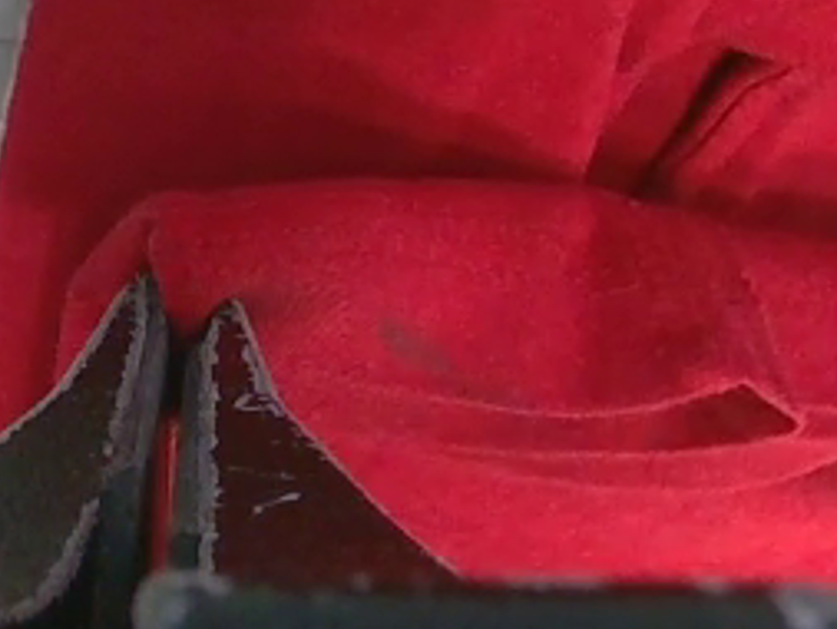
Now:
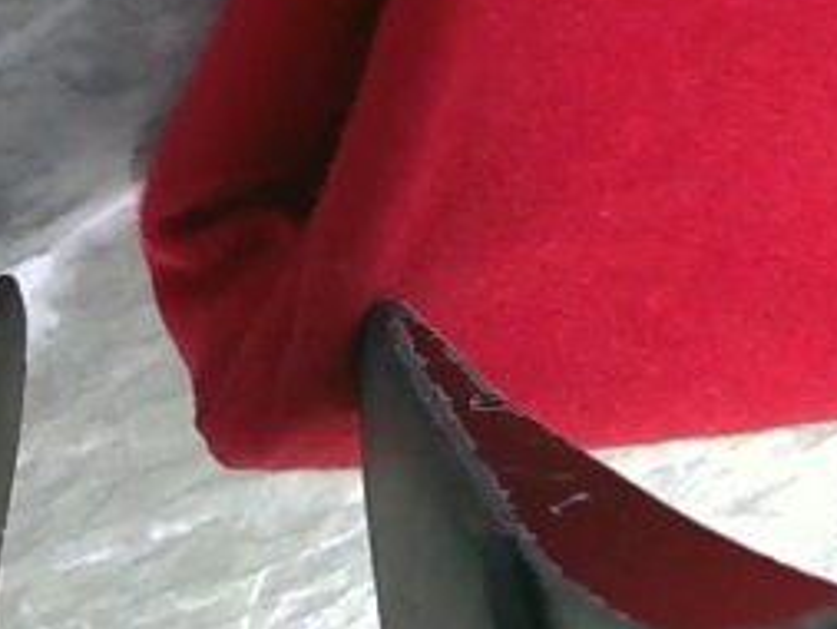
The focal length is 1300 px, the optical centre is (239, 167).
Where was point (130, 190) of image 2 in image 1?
out of view
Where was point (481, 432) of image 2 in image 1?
on the gripper
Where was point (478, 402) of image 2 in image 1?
on the gripper
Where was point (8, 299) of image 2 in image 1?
on the gripper
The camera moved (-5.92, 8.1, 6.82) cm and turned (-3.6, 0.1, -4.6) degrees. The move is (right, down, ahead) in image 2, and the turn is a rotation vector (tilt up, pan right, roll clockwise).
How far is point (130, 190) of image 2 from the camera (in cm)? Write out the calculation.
In image 1: out of view, so can't triangulate
Depth ~ 16.6 cm
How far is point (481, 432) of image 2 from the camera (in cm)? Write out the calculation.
In image 1: it moves with the camera, so can't triangulate
Depth ~ 10.1 cm
